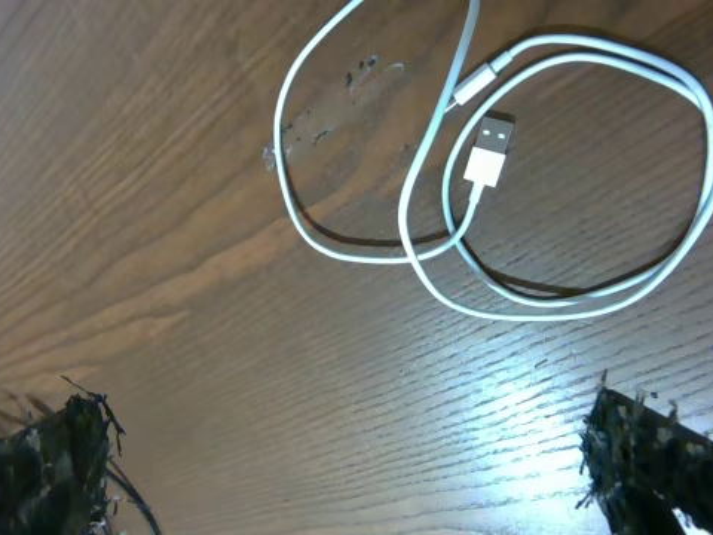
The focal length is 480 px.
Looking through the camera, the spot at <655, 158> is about 7.0 in away.
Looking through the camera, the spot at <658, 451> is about 2.8 in away.
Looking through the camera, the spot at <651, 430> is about 3.0 in away.
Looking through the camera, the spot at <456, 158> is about 8.1 in away.
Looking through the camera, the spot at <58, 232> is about 12.3 in away.
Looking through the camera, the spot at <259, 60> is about 8.9 in away.
